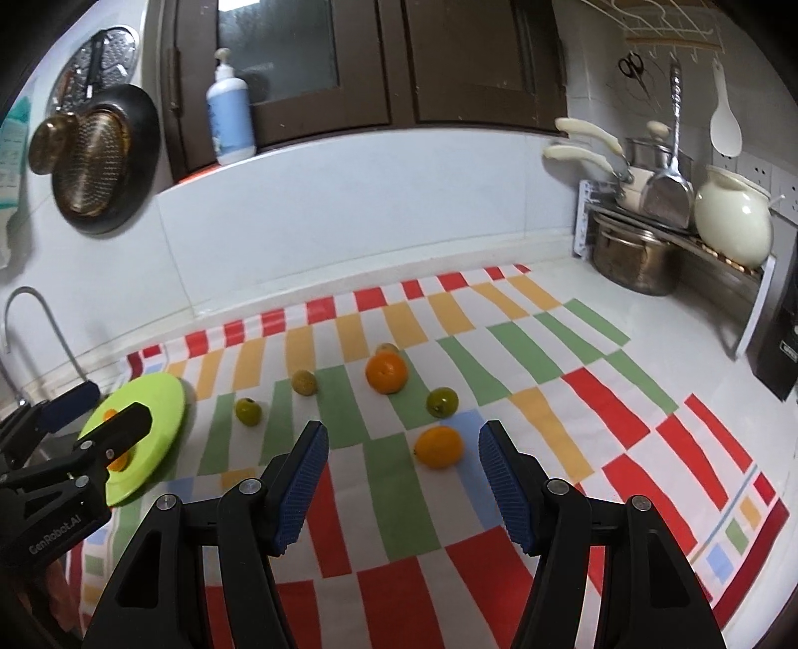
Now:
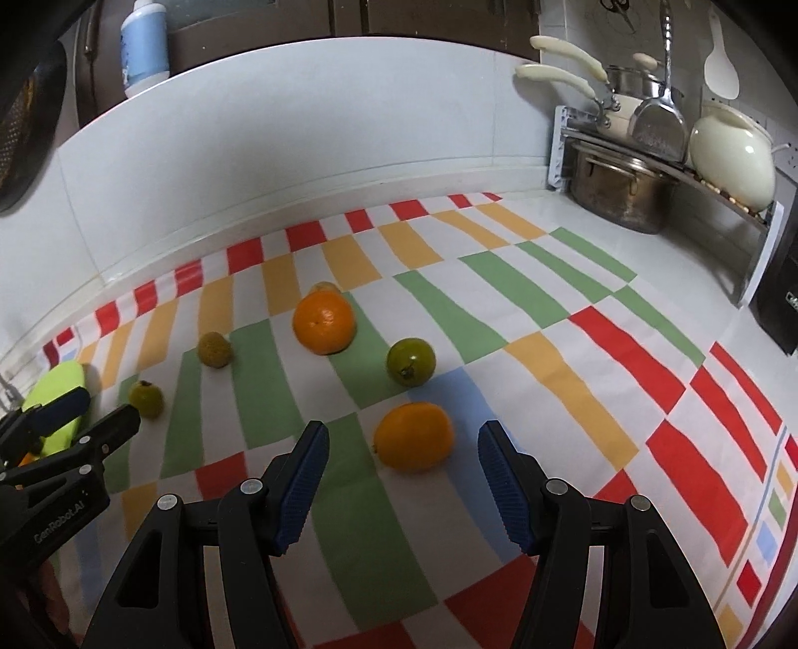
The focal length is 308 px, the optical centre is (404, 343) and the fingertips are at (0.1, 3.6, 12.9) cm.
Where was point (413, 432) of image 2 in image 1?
[437, 442]
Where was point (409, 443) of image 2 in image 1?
[434, 448]
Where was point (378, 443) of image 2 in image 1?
[417, 449]
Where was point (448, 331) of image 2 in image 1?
[470, 383]
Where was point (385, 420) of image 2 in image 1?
[422, 436]
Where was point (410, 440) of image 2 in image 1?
[435, 446]
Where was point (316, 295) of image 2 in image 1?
[383, 353]
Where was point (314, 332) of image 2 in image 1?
[380, 378]
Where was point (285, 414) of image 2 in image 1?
[356, 430]
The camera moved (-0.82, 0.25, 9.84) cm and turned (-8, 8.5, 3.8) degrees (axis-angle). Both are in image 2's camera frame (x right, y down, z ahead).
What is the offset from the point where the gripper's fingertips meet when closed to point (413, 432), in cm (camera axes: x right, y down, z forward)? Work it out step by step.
Same point in image 1: (437, 442)
Lens distortion: too large to triangulate
Depth ≈ 13.1 cm
Right of the camera = (x - centre x) · depth / focal length = (413 - 404) · 13.1 / 308 = 0.4 cm
Down from the camera = (y - centre y) · depth / focal length = (432 - 343) · 13.1 / 308 = 3.8 cm
Offset = (right, down, depth) - fingertips = (0.4, 3.8, 13.1) - (0.1, 3.6, 12.9) = (0.3, 0.2, 0.2) cm
Between the fingers? yes
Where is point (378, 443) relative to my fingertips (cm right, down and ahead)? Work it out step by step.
Same point in image 1: (417, 449)
Lens distortion: small
Without the rotation = (417, 449) rotated by (8, -8.5, -3.8) degrees = (377, 403)
Parallax in y = 403 - 443 = -40 px
Pixels from centre = 403 - 343 = 60 px
Depth = (focal length · move down - pixels from centre · move ahead) / parallax = (308 · 0.25 - 60 · 9.84) / (-40) = (77 - 590.4) / (-40) = -513.4 / (-40) = 12.8 cm
Right of the camera = (x - centre x) · depth / focal length = (378 - 404) · 12.8 / 308 = -1.1 cm
Down from the camera = (y - centre y) · depth / focal length = (443 - 343) · 12.8 / 308 = 4.2 cm
Offset = (right, down, depth) - fingertips = (-1.1, 4.2, 12.8) - (0.1, 3.6, 12.9) = (-1.2, 0.6, -0.1) cm
Between the fingers? yes
